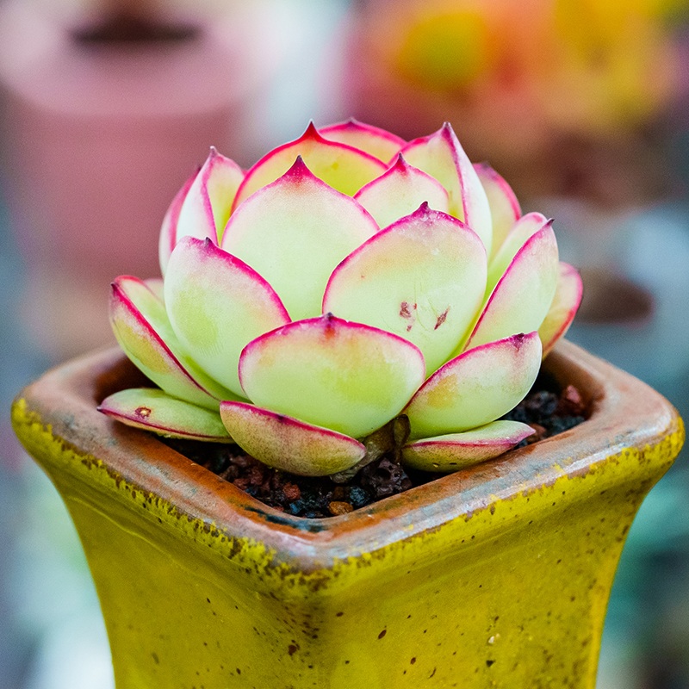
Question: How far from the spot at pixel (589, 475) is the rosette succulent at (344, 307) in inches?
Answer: 1.5 inches

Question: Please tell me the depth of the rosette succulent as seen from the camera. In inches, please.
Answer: 6.0 inches

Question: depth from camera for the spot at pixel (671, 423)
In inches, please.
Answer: 6.6 inches

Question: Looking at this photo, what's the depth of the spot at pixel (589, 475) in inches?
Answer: 6.2 inches

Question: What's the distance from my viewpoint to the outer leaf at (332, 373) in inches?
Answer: 5.8 inches

